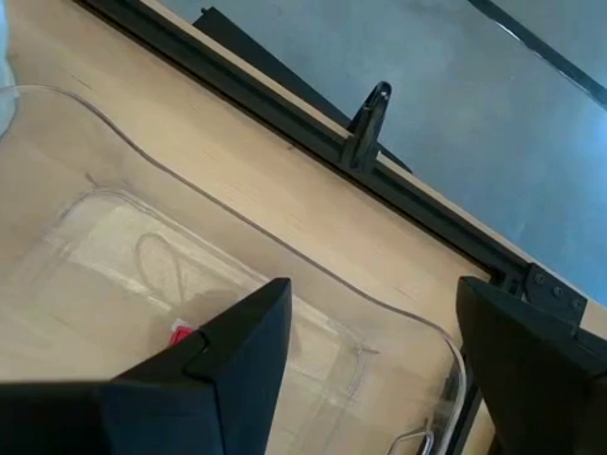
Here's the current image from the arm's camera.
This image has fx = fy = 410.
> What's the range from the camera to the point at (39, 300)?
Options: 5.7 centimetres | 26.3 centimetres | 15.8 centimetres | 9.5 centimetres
26.3 centimetres
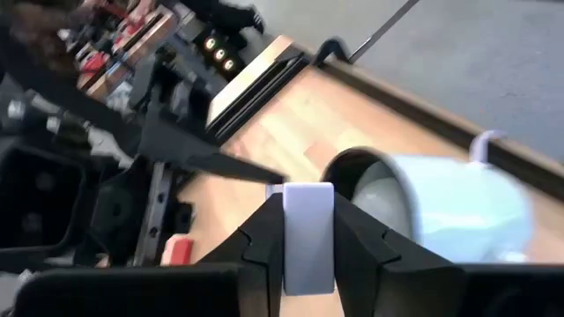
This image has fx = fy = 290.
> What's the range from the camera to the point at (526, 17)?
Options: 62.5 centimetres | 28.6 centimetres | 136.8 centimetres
136.8 centimetres
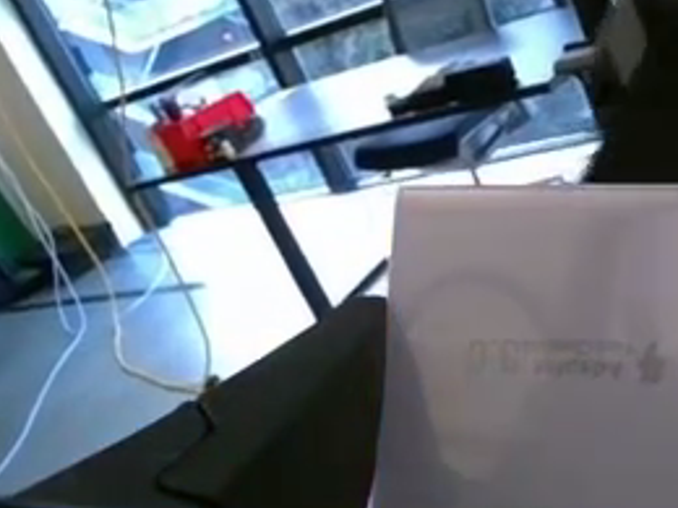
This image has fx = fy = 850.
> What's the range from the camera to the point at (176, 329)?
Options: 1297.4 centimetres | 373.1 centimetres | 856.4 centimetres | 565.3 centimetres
373.1 centimetres
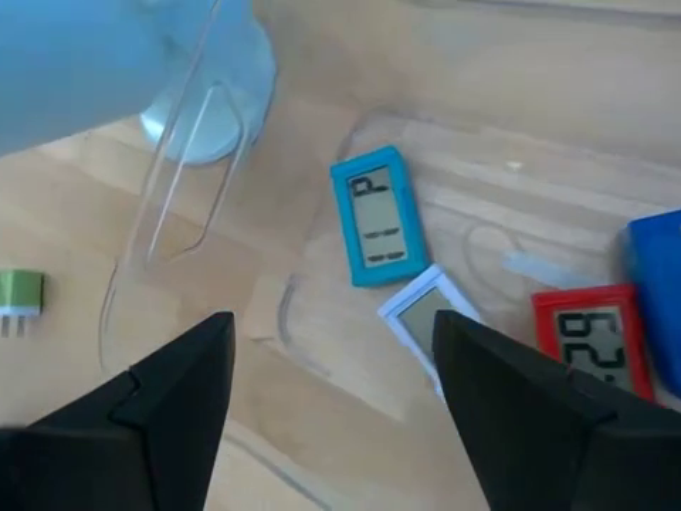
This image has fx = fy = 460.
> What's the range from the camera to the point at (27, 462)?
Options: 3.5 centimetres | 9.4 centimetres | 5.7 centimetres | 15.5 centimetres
3.5 centimetres
